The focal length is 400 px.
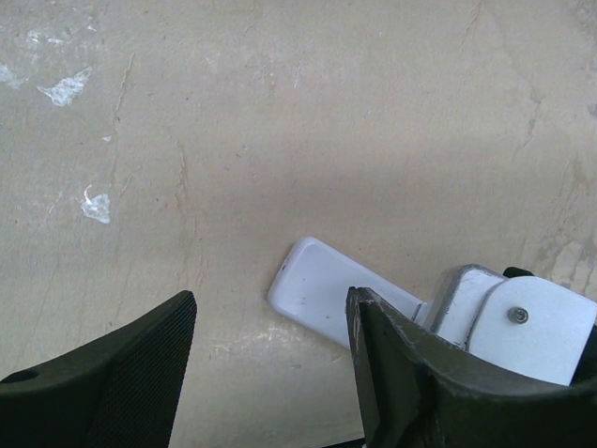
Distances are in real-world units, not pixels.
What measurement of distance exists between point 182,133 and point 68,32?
84 millimetres

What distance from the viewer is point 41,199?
0.755 feet

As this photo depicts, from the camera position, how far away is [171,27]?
0.815 feet

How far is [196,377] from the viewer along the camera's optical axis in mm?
260

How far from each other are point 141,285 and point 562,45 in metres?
0.385

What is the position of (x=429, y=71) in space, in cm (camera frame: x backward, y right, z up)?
(-30.4, 9.9, 11.4)

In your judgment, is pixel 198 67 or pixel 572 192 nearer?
pixel 198 67

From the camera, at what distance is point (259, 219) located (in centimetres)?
26.9

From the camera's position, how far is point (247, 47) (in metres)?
0.262

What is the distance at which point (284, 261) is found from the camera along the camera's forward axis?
0.900 feet

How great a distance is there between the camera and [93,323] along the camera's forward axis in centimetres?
24.1

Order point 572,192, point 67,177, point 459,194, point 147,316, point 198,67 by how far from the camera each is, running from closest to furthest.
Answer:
point 147,316 < point 67,177 < point 198,67 < point 459,194 < point 572,192

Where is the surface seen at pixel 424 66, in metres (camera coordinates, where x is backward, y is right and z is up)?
(-0.302, 0.095, 0.118)

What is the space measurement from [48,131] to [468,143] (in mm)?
291

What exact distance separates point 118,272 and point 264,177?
4.26 inches

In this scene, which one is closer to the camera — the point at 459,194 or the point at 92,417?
the point at 92,417

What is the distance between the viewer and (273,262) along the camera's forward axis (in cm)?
27.3

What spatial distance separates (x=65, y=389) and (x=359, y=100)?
0.263m

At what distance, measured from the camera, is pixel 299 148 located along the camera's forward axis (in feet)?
0.903

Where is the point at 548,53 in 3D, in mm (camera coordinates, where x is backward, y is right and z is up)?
(-337, 210, 144)

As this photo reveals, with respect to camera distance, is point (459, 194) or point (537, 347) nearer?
point (537, 347)

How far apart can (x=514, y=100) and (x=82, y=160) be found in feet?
1.062

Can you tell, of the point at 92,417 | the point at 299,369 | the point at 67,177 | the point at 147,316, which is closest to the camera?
the point at 92,417
